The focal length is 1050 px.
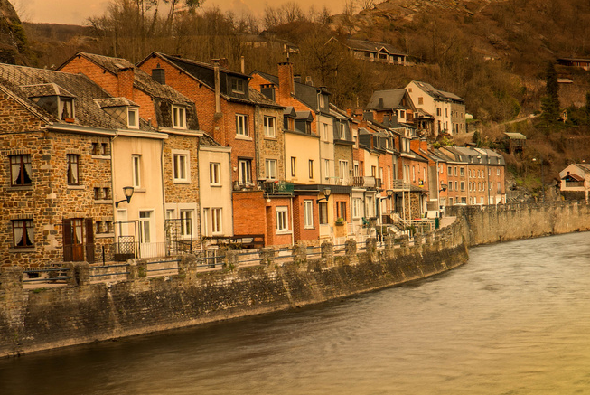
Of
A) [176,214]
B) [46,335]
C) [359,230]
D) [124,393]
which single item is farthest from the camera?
[359,230]

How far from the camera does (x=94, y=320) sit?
109ft

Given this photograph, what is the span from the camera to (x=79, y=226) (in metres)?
40.6

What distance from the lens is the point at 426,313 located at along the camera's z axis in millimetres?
39776

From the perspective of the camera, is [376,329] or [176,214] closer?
[376,329]

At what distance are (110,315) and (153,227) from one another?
39.7ft

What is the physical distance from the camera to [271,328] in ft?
119

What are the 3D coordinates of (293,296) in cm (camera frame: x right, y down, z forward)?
(-7, 407, 4268)

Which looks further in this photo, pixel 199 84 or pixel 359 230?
pixel 359 230

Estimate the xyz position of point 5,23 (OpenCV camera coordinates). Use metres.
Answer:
(-17.84, -10.74, 65.90)

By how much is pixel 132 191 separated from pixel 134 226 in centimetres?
147

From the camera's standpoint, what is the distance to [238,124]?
177ft

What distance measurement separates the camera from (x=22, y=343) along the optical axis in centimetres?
3083

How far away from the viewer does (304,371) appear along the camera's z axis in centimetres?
2724

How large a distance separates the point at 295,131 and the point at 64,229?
78.8 feet

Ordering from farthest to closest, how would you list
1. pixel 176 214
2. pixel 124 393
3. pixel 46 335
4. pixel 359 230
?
pixel 359 230, pixel 176 214, pixel 46 335, pixel 124 393

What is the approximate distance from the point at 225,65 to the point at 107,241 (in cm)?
2283

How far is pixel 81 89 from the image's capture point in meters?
45.7

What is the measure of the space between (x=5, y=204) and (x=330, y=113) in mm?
32664

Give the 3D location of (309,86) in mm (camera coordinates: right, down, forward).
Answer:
(957, -7171, 68280)

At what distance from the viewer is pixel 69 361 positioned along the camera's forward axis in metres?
30.0

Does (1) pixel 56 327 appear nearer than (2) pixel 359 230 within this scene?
Yes

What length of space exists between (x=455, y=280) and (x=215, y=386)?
1194 inches
